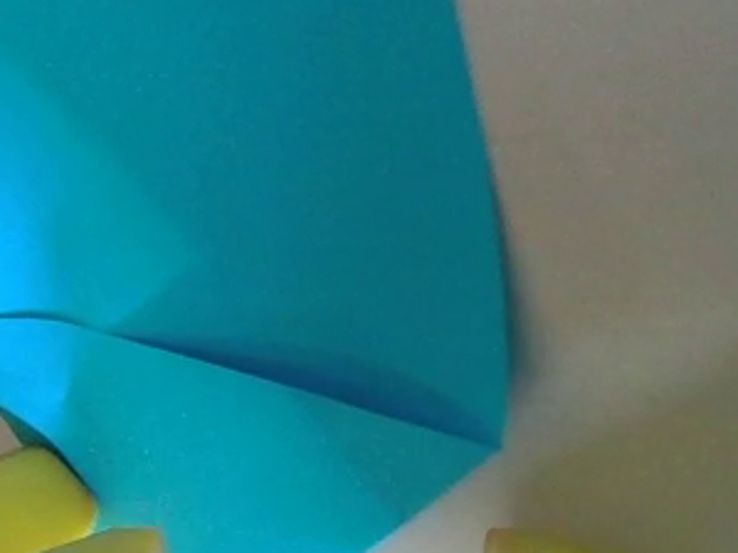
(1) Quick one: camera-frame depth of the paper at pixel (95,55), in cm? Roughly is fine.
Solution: 9
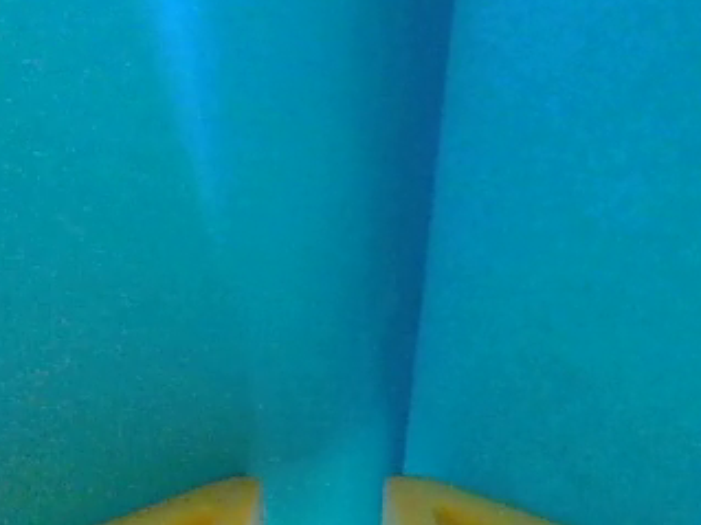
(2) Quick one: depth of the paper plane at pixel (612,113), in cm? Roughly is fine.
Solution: 7
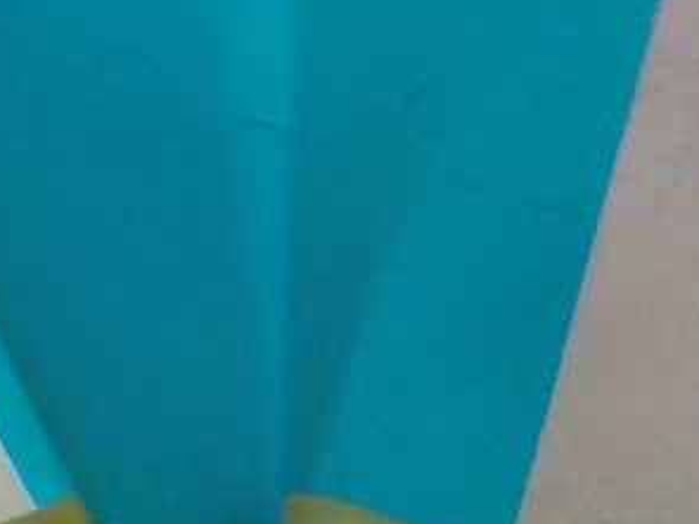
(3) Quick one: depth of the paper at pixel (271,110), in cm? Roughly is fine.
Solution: 10
